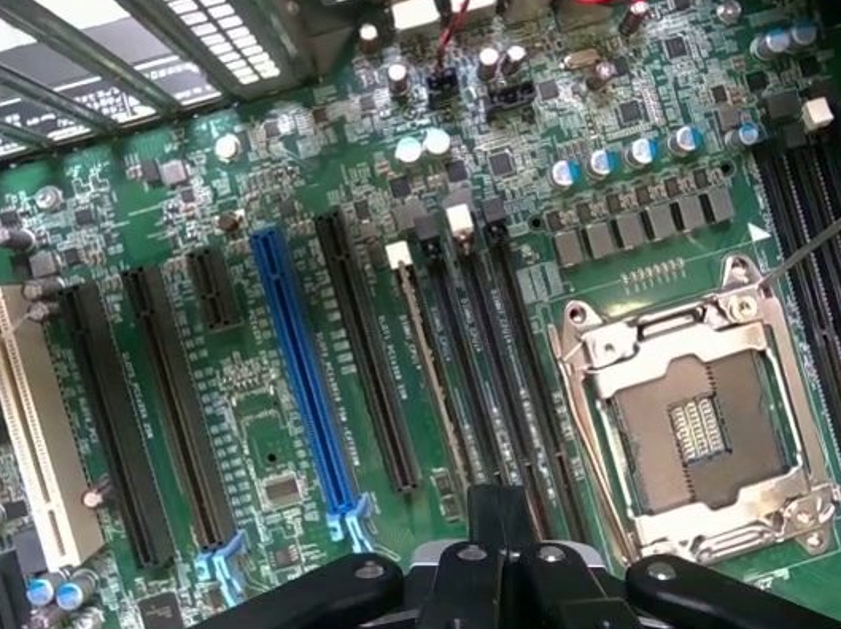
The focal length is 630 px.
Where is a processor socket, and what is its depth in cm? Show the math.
Location: (713, 459)
Edge pixels: (663, 310), (733, 555)
Size in pixels = √((733 − 663)² + (555 − 310)²) = 255 px
Actual size ≈ 8.3 cm
Depth = focal length × actual size ÷ size in pixels = 630 × 8.3 ÷ 255 = 20.5 cm
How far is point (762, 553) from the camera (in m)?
0.20
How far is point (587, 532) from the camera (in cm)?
20.0
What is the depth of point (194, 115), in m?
0.20
